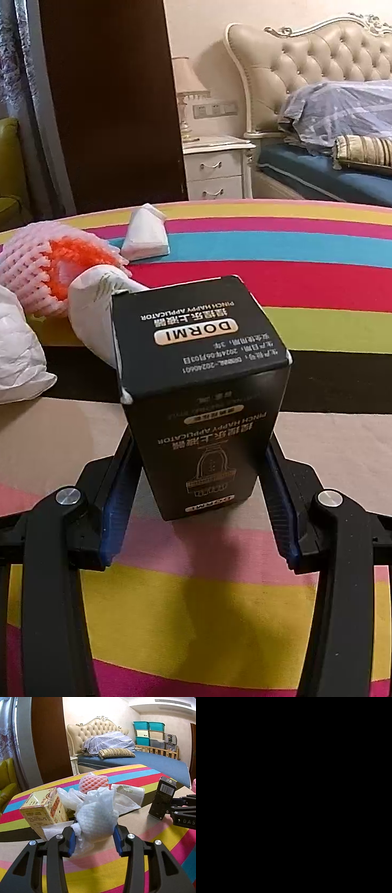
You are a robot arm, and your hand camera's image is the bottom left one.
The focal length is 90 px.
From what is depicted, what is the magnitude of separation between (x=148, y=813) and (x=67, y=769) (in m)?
0.693

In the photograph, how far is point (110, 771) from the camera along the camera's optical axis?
1.477ft

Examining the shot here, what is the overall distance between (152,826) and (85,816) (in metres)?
0.145

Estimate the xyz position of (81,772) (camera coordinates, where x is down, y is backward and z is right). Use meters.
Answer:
(-0.455, -1.802, -0.318)

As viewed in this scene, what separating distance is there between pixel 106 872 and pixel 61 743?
2.543 ft

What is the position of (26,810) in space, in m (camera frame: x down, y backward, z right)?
(0.019, -0.092, -0.092)

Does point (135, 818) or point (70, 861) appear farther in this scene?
point (135, 818)

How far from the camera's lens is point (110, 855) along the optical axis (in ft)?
0.410

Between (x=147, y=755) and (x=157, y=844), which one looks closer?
(x=157, y=844)

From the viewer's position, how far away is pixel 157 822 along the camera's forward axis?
16.5cm

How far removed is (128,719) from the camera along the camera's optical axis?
2461mm

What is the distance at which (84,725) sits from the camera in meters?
1.643

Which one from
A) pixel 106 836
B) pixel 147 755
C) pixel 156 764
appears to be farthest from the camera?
pixel 147 755

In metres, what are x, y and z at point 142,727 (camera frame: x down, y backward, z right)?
(-2.434, -2.421, 1.643)

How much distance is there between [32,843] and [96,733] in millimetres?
2347

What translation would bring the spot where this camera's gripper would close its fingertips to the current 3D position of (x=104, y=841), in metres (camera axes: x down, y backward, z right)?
(0.045, -0.019, 0.014)

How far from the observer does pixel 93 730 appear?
5.892 ft

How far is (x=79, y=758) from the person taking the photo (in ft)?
5.818

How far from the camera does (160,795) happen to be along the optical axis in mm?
150

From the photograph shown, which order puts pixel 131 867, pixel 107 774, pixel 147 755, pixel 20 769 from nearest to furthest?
pixel 131 867 < pixel 107 774 < pixel 20 769 < pixel 147 755

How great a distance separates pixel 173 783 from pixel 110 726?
8.654ft

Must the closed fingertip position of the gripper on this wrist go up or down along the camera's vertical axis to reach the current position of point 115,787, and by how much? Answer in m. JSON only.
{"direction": "up", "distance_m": 0.053}

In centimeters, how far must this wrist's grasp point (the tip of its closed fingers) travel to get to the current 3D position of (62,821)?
5.6

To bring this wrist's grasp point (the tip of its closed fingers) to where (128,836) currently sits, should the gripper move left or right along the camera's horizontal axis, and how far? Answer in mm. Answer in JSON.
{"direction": "right", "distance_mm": 31}

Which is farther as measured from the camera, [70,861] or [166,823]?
[166,823]

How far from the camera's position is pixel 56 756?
2.049ft

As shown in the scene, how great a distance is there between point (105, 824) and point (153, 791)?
25.0cm
